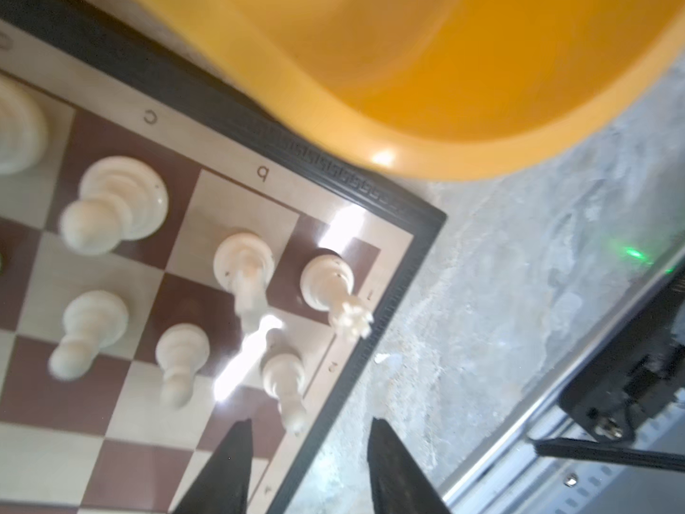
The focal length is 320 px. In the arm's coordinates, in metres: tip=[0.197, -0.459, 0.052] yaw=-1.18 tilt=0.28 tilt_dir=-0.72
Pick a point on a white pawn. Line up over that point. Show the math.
White pawn: pixel (282, 383)
Going straight down, the gripper lands at: (294, 390)
Error right in the image ≈ -0.004 m
Error up in the image ≈ 0.003 m
Image right, in the arm's axes = (cos(yaw), sin(yaw)) = (cos(-1.18), sin(-1.18)) = (0.381, -0.925)
Image up, in the arm's axes = (-sin(yaw), cos(yaw)) = (0.925, 0.381)
Move = error right * image right + error up * image up = -0.004 * (0.381, -0.925) + 0.003 * (0.925, 0.381) = (0.001, 0.005) m
Goal = tip + move = (0.197, -0.459) + (0.001, 0.005) = (0.198, -0.454) m
Distance to move = sqrt(0.001^2 + 0.005^2) = 0.005 m
Lined up before the move (within 0.02 m)? 0.005 < 0.02, so yes
